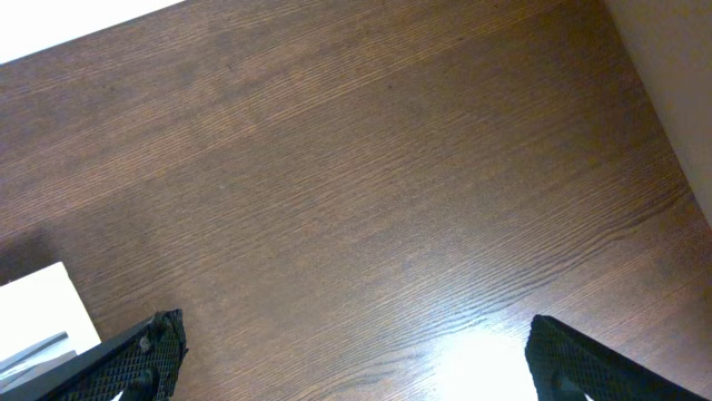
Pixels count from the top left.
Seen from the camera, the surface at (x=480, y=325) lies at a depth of 36.8 cm.
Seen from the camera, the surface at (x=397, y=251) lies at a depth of 36.5 cm.
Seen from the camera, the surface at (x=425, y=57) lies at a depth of 38.7 cm.
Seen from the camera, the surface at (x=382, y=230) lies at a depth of 36.6 cm.
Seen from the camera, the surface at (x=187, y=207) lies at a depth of 34.7 cm.
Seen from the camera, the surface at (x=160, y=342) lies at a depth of 8.4 cm.
